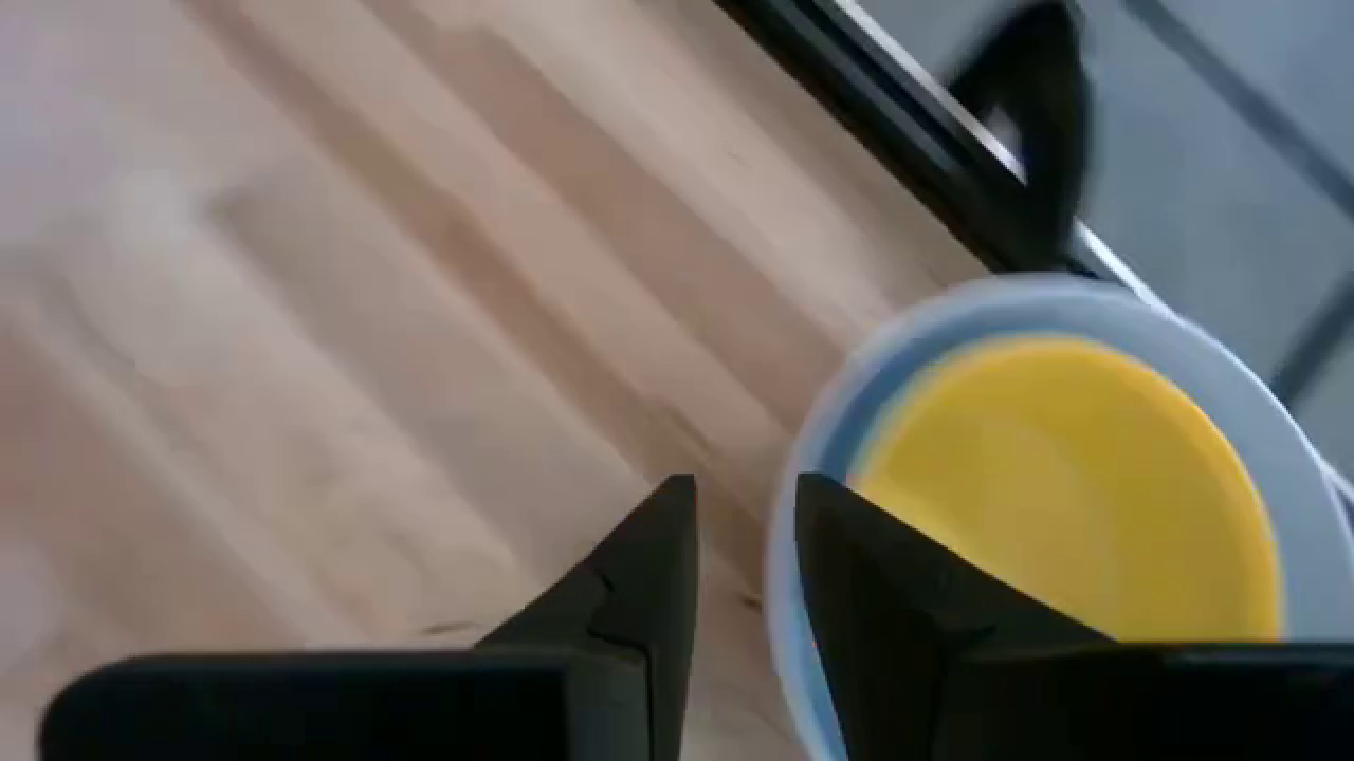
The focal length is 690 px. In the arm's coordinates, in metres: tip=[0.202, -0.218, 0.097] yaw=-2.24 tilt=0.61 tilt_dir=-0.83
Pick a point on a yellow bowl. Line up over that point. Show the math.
Yellow bowl: at (1050, 461)
Spot straight below the gripper: (682, 526)
Gap right in the picture ~ 0.113 m
Gap up in the picture ~ 0.020 m
Picture right, in the arm's axes = (cos(yaw), sin(yaw)) = (cos(-2.24), sin(-2.24)) = (-0.620, -0.784)
Picture up, in the arm's axes = (-sin(yaw), cos(yaw)) = (0.784, -0.620)
Move = gap right * picture right + gap up * picture up = 0.113 * (-0.620, -0.784) + 0.020 * (0.784, -0.620) = (-0.054, -0.101) m
Goal = tip + move = (0.202, -0.218) + (-0.054, -0.101) = (0.148, -0.319) m
Length of the move = sqrt((-0.054)**2 + (-0.101)**2) = 0.115 m
Lined up already (within 0.02 m)? 0.115 >= 0.02, so no
